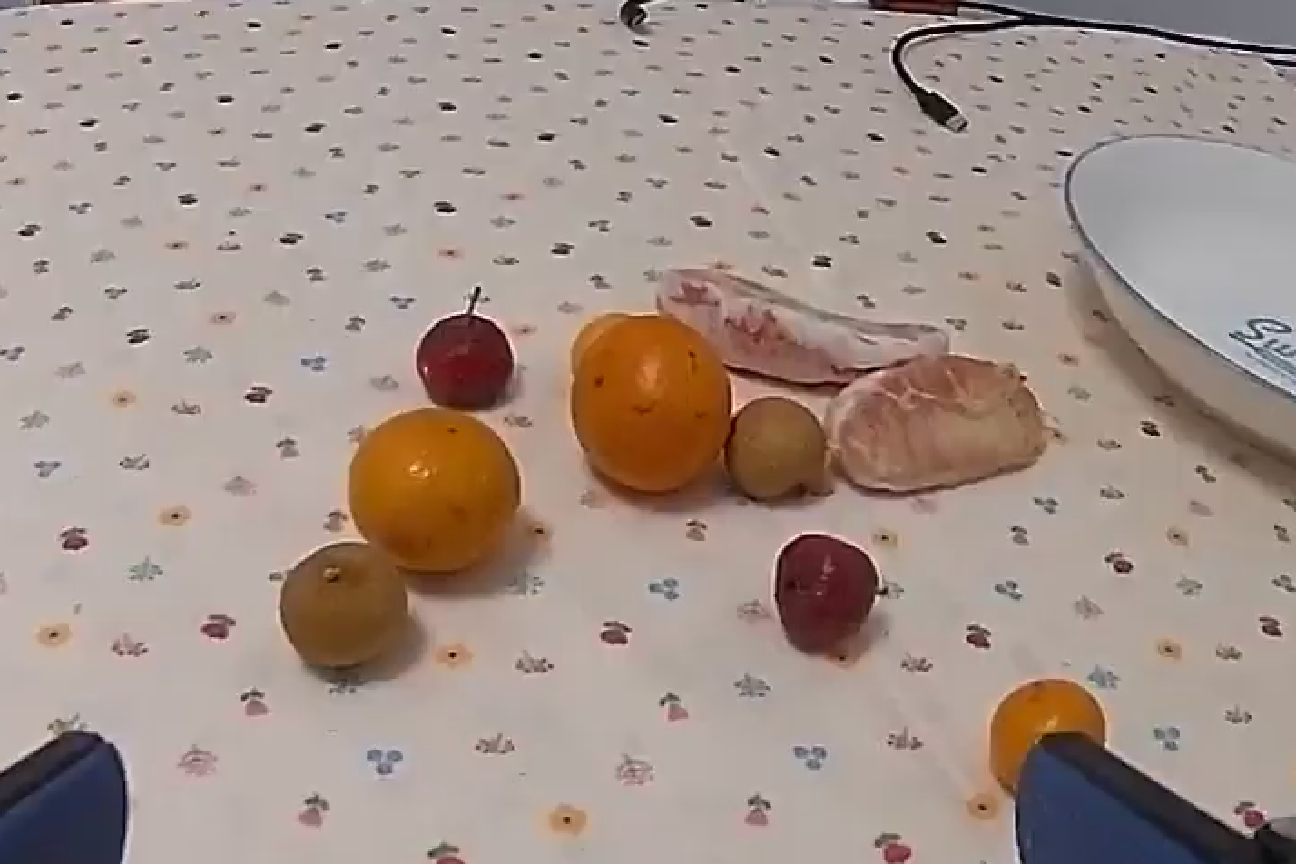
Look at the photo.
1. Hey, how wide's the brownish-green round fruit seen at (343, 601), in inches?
Close to 1.1in.
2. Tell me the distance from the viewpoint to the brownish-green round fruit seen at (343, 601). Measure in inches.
The brownish-green round fruit seen at (343, 601) sits about 10.8in away.
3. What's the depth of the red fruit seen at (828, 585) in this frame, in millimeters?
Estimated at 297mm.
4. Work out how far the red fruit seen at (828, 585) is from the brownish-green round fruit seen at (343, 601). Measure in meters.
My estimate is 0.106m.
